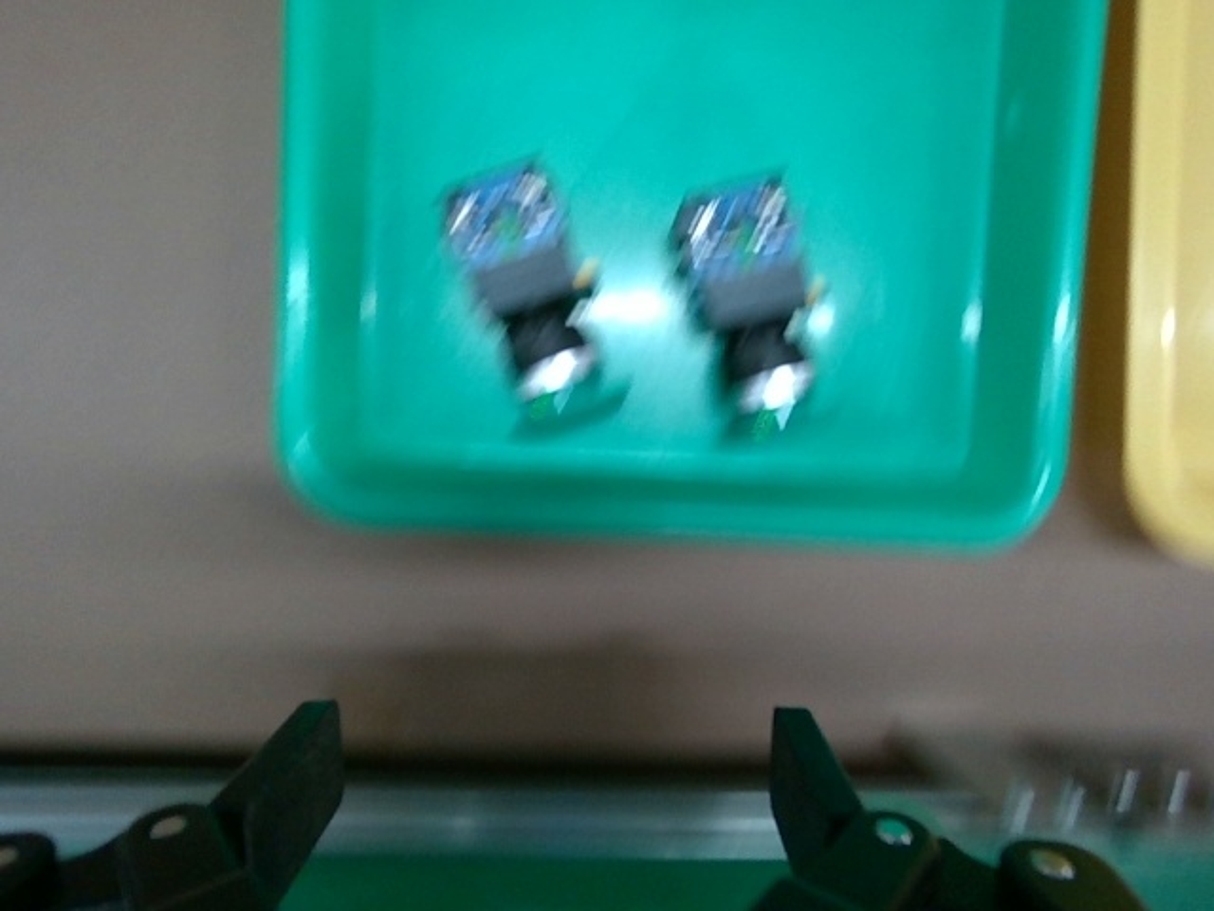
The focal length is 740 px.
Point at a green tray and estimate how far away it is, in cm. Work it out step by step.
Pixel: (924, 128)
Edges: (284, 252), (1083, 274)
Size in pixels = √((1083 − 284)² + (274 − 252)²) = 799 px
Actual size ≈ 25.1 cm
Distance from the camera = focal length × actual size ÷ size in pixels = 740 × 25.1 ÷ 799 = 23.2 cm
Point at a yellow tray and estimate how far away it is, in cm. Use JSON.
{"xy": [1169, 397], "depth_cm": 23.3}
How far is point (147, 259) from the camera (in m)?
0.246
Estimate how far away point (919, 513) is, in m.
0.239
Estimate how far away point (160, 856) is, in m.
0.099
